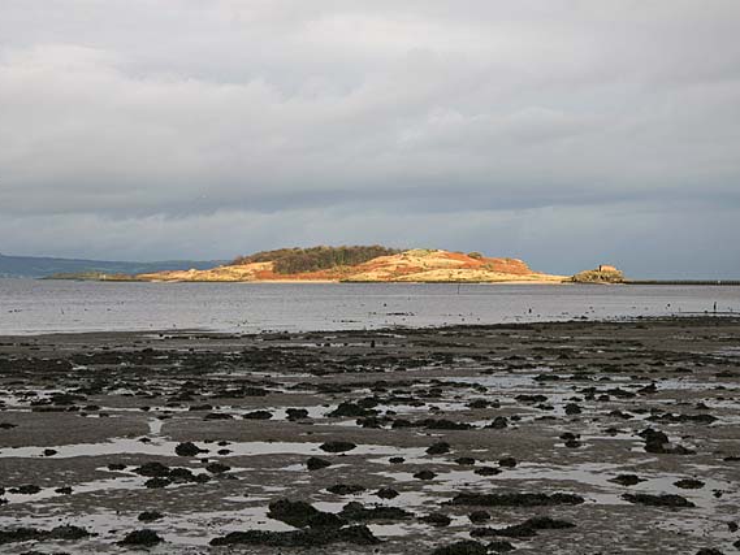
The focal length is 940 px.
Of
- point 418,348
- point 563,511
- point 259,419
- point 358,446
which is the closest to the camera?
point 563,511

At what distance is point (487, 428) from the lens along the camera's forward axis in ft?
94.2

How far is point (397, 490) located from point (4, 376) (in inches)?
1214

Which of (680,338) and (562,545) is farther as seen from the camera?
(680,338)

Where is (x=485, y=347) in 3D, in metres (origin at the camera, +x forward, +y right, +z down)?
(65.56, 8.10, 4.92)

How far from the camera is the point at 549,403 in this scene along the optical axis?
115 feet

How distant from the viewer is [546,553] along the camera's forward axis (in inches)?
606

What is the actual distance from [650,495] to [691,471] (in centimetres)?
334

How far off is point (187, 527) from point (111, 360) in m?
38.1

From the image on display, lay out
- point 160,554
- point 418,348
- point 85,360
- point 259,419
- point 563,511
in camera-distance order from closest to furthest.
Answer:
point 160,554, point 563,511, point 259,419, point 85,360, point 418,348

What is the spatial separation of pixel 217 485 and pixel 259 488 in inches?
37.9

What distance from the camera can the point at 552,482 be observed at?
20.8 meters

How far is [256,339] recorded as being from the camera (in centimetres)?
7360

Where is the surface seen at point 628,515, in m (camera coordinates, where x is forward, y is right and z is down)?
(17.82, 4.94, 4.54)

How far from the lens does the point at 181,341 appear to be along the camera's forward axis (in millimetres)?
71634

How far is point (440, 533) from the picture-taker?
54.5 ft

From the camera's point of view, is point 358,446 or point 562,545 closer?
point 562,545

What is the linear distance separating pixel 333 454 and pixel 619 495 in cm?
793

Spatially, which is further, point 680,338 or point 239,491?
point 680,338

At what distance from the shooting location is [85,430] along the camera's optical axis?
2810cm

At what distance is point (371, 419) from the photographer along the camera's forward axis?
1176 inches

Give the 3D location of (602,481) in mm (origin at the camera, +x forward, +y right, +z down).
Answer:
(20944, 5217, 4578)

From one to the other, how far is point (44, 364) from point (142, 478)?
3181cm
